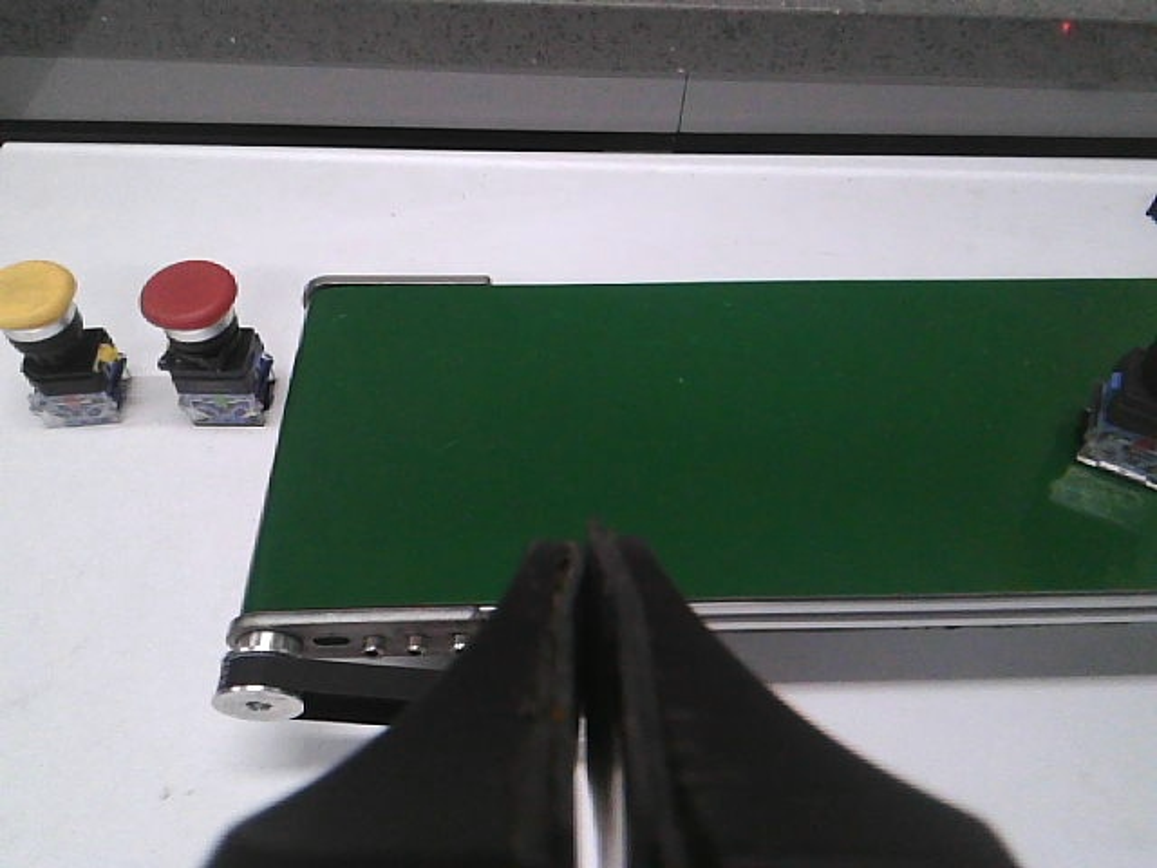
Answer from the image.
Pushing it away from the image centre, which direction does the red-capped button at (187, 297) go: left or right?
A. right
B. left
B. left
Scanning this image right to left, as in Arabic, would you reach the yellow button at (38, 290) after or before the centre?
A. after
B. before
A. after
